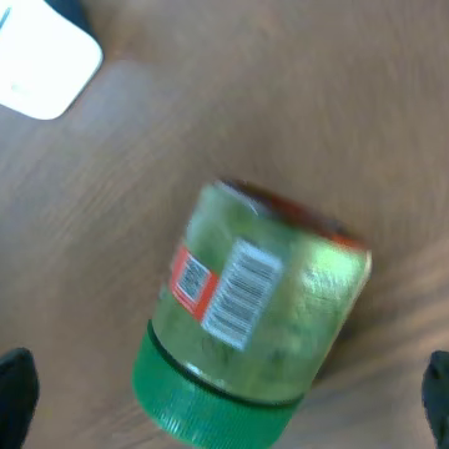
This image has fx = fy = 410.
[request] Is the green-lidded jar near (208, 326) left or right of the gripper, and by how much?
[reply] 0.6 cm to the left
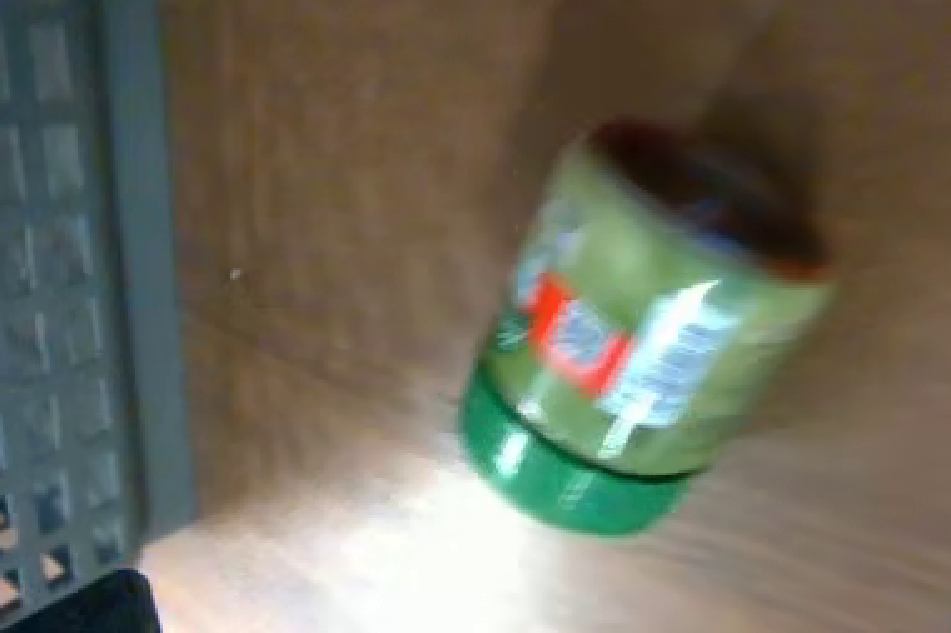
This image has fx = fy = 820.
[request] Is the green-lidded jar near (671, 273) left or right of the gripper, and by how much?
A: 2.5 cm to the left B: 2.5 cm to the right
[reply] B
